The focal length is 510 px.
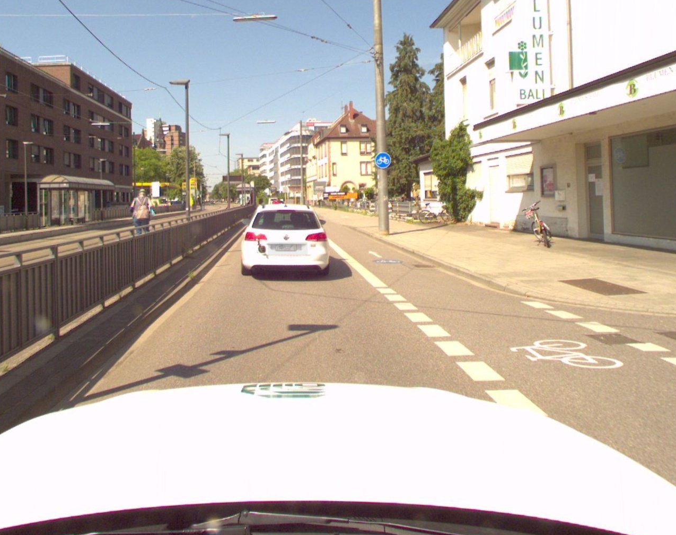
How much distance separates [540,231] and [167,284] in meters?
10.9

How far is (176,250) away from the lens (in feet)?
37.0

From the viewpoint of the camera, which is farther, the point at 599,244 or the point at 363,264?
the point at 599,244

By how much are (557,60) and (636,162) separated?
4.75 m

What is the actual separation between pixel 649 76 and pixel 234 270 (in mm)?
8590

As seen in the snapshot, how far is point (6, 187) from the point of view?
44.8 metres

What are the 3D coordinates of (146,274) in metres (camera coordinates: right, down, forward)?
(-3.34, 0.12, 8.63)

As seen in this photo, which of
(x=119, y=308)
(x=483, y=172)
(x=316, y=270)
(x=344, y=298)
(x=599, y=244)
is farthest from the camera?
(x=483, y=172)

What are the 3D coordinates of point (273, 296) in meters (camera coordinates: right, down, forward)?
(-1.08, 0.44, 8.32)

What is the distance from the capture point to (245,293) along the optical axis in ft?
28.8

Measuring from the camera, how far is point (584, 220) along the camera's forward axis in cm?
1610

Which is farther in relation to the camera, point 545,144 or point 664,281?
point 545,144

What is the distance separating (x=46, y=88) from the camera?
46.8 metres

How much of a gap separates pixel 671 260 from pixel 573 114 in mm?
3428

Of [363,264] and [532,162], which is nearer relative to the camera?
[363,264]

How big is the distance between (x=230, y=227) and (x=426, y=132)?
2588 centimetres

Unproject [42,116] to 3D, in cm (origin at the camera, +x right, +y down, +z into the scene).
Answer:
(-2936, -1449, 4630)

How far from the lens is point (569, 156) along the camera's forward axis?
16.1 meters

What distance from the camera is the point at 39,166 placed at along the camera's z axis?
46.1 m

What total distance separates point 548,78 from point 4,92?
42.7 meters

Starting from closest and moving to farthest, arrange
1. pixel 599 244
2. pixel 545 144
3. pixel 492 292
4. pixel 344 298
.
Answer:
pixel 344 298, pixel 492 292, pixel 599 244, pixel 545 144

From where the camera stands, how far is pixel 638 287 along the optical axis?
8685mm

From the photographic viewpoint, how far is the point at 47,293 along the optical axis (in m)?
4.88
